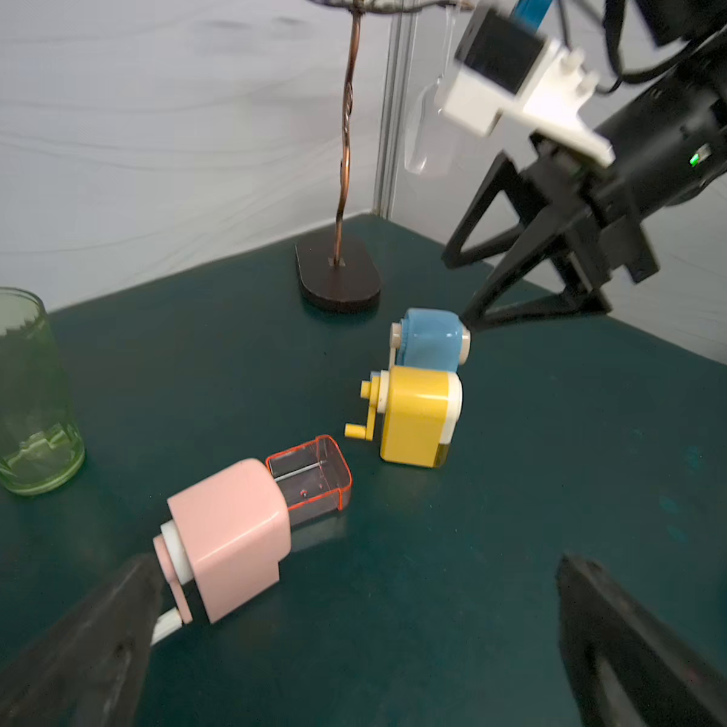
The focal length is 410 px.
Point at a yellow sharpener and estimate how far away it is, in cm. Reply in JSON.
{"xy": [414, 397], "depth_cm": 32.9}
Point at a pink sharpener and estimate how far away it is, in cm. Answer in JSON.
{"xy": [225, 541], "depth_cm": 23.4}
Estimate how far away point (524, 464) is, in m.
0.39
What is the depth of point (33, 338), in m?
0.27
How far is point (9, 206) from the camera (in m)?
0.44
